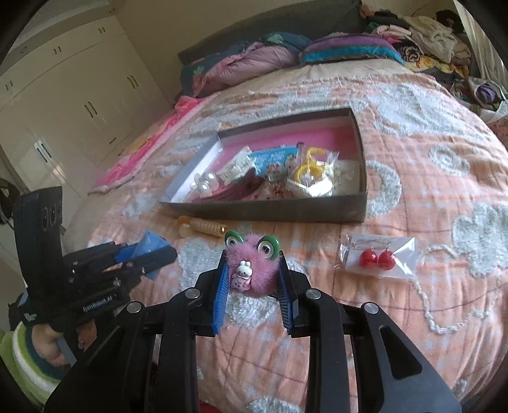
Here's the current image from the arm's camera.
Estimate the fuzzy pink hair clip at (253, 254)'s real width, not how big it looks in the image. roughly 2.9cm
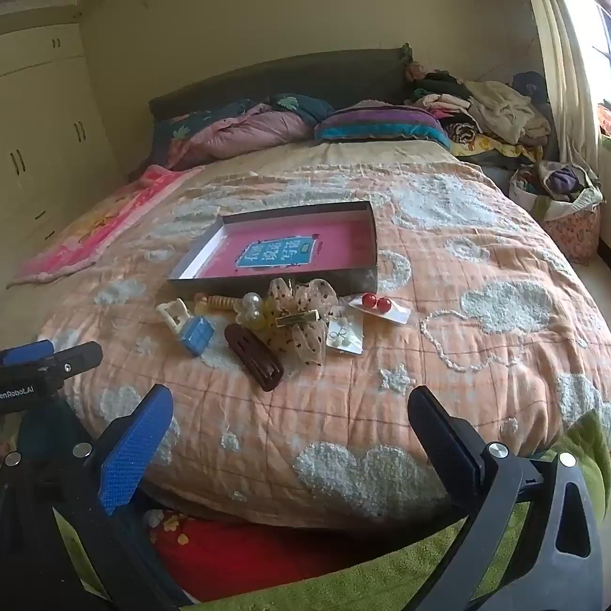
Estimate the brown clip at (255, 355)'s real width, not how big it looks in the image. roughly 3.2cm
